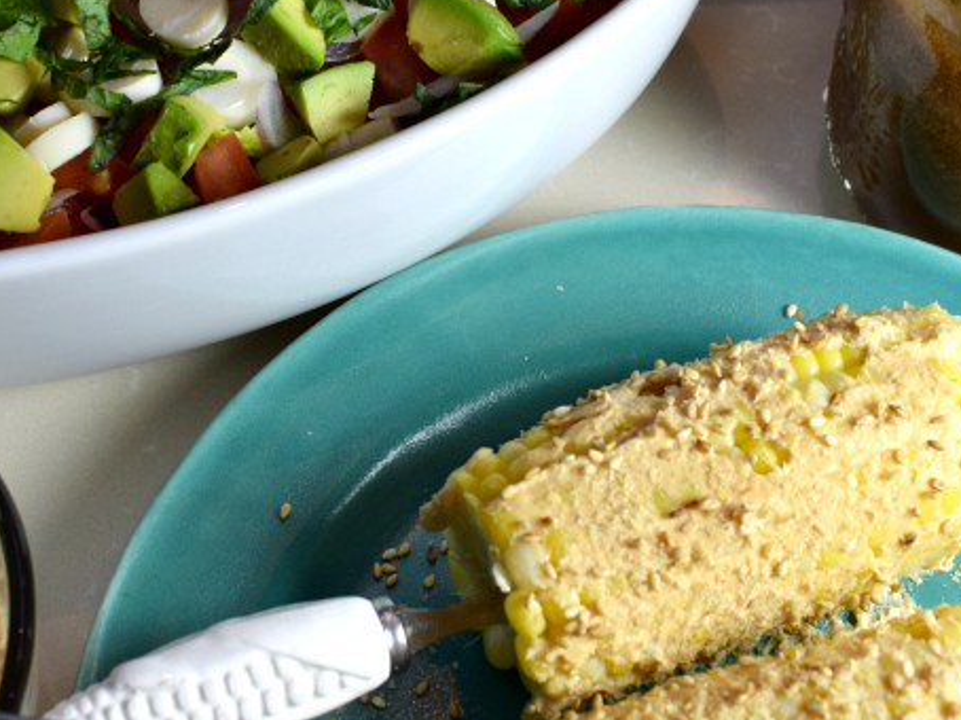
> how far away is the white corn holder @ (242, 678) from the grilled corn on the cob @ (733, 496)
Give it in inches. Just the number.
3.5
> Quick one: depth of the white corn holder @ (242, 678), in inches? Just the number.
12.5
